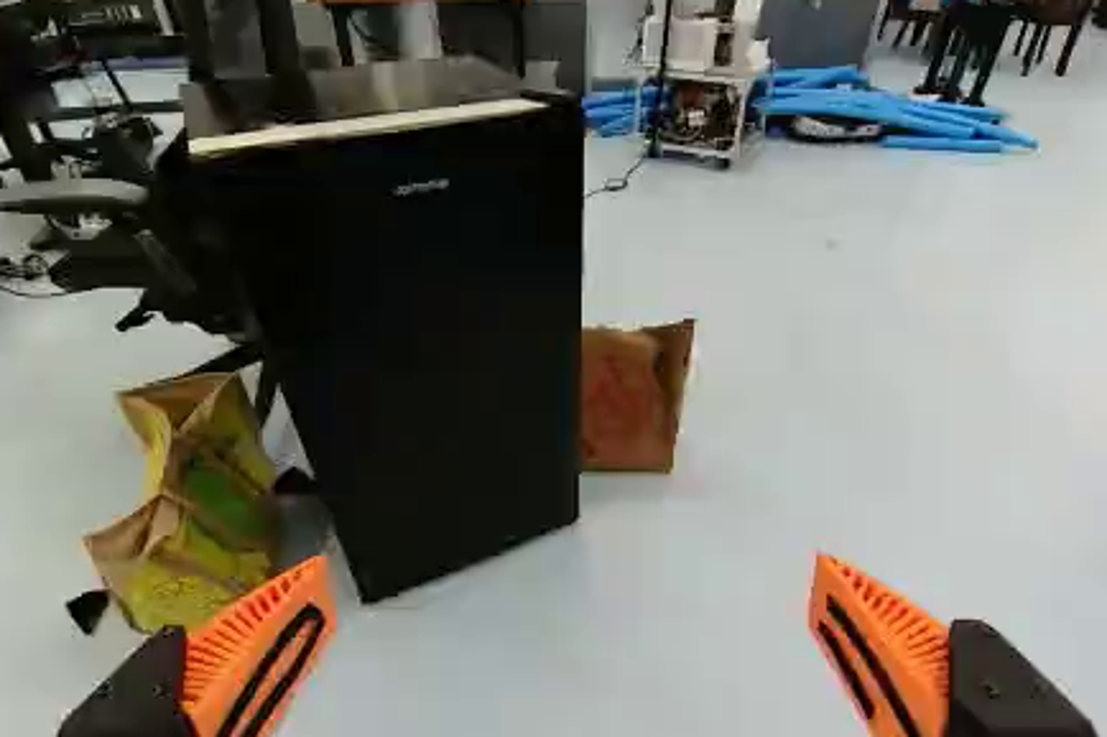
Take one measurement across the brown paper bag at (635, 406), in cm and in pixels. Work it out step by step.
Real span ≈ 31.5 cm
Edges: (634, 469), (637, 329)
Apparent span = √((637 - 634)² + (469 - 329)²) = 140 px
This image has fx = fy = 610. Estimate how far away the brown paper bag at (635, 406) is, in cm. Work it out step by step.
Depth = focal length × real span / apparent span = 610 × 31.5 / 140 = 137.2 cm
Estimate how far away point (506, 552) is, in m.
1.23
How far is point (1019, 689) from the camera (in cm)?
12.2
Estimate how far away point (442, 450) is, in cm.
98.5
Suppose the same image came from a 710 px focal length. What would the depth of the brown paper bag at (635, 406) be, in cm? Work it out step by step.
Depth = focal length × real span / apparent span = 710 × 31.5 / 140 = 159.8 cm
